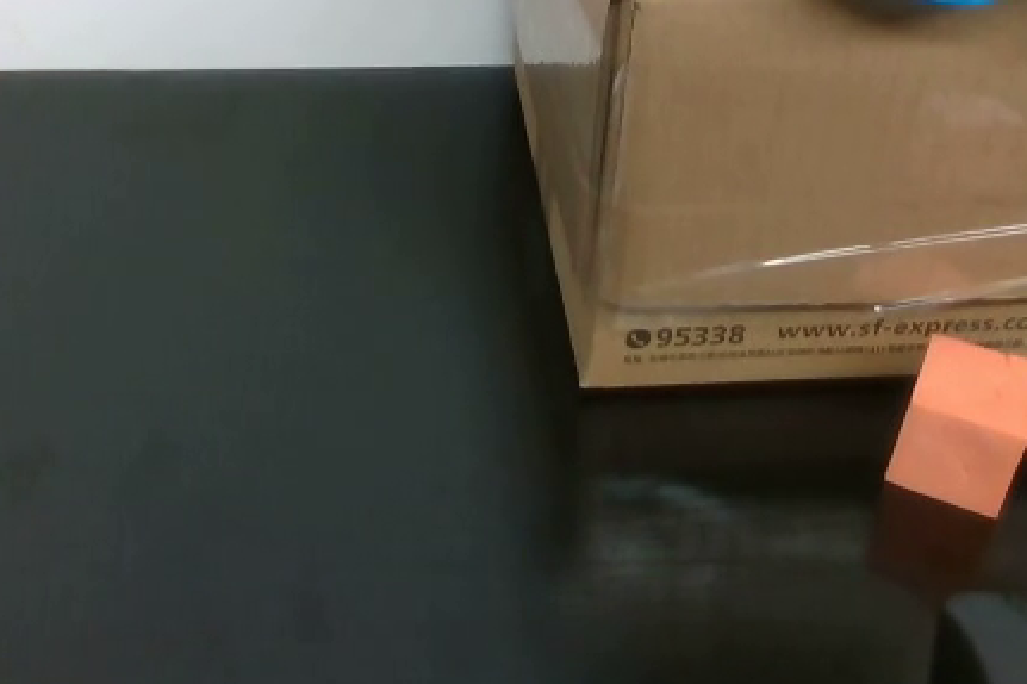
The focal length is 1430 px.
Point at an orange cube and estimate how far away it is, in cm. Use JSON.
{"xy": [968, 430], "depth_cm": 45.1}
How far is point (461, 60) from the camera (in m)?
0.676
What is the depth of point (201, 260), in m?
0.555
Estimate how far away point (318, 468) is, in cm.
47.1
